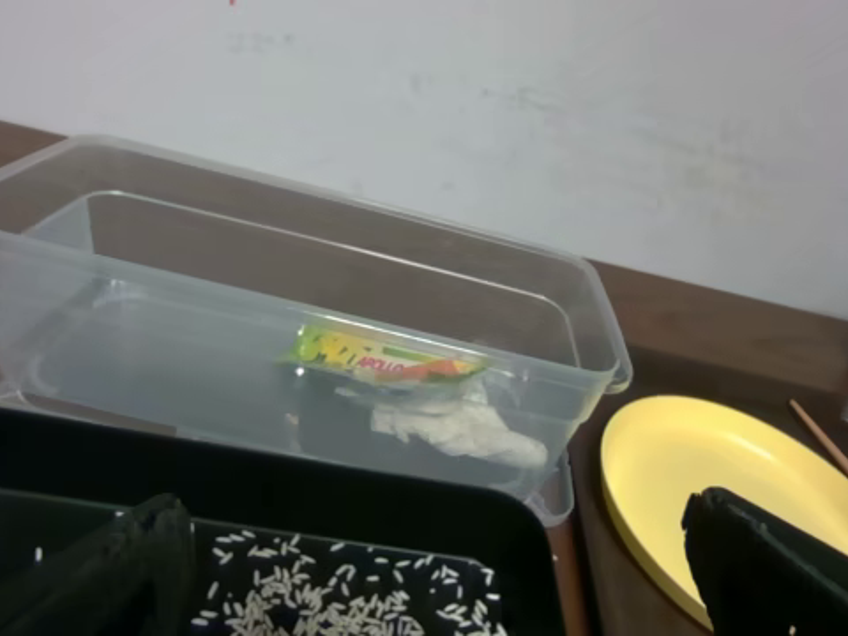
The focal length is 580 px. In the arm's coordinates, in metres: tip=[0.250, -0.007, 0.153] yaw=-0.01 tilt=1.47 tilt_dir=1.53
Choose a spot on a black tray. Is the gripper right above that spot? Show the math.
Black tray: pixel (16, 476)
Spot straight below the gripper: below the image
Offset right in the image ~ -0.145 m
Offset up in the image ~ 0.110 m
Image right, in the arm's axes = (cos(yaw), sin(yaw)) = (cos(-0.01), sin(-0.01)) = (1.000, -0.010)
Image up, in the arm's axes = (-sin(yaw), cos(yaw)) = (0.010, 1.000)
Move = offset right * image right + offset up * image up = -0.145 * (1.000, -0.010) + 0.110 * (0.010, 1.000) = (-0.144, 0.111) m
Goal = tip + move = (0.250, -0.007) + (-0.144, 0.111) = (0.106, 0.104) m
Distance to move = sqrt((-0.144)**2 + 0.111**2) = 0.182 m
Lined up (within 0.02 m)? 0.182 >= 0.02, so no
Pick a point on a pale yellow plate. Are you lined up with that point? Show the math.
Pale yellow plate: pixel (684, 444)
Spot straight below the gripper: below the image
Offset right in the image ~ 0.214 m
Offset up in the image ~ 0.218 m
Image right, in the arm's axes = (cos(yaw), sin(yaw)) = (cos(-0.01), sin(-0.01)) = (1.000, -0.010)
Image up, in the arm's axes = (-sin(yaw), cos(yaw)) = (0.010, 1.000)
Move = offset right * image right + offset up * image up = 0.214 * (1.000, -0.010) + 0.218 * (0.010, 1.000) = (0.216, 0.216) m
Goal = tip + move = (0.250, -0.007) + (0.216, 0.216) = (0.466, 0.209) m
Distance to move = sqrt(0.216**2 + 0.216**2) = 0.305 m
Lined up (within 0.02 m)? 0.305 >= 0.02, so no
